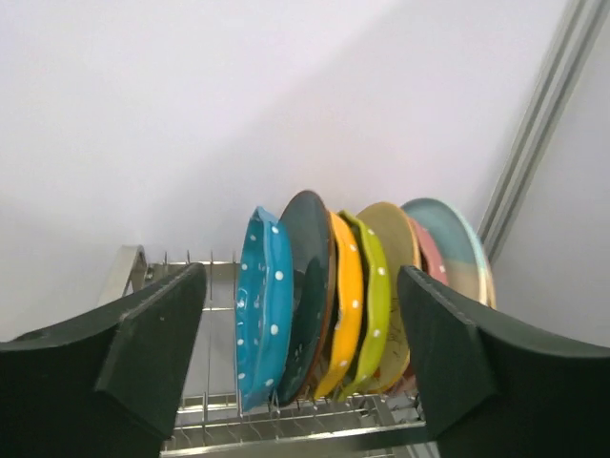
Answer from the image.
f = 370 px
Query: How do the spot at 314,120 and the green plate @ 374,297 compare, which is closer to the camera?
1) the green plate @ 374,297
2) the spot at 314,120
Result: 1
Query: Has the pink plate @ 430,259 got more than 30 inches of space between it and the camera?
1) No
2) Yes
Result: 1
Query: Camera distance of the dark speckled plate @ 306,277?
1) 8.9 inches
2) 13.7 inches
Result: 2
Query: What distance separates the spot at 113,410 from the camera?
1) 1.2 inches
2) 3.2 inches
3) 5.3 inches
4) 2.0 inches
Result: 2
Query: How long would a straight line from the green plate @ 374,297 to the cream plate @ 396,248 be?
1) 1.4 inches
2) 2.5 inches
Result: 2
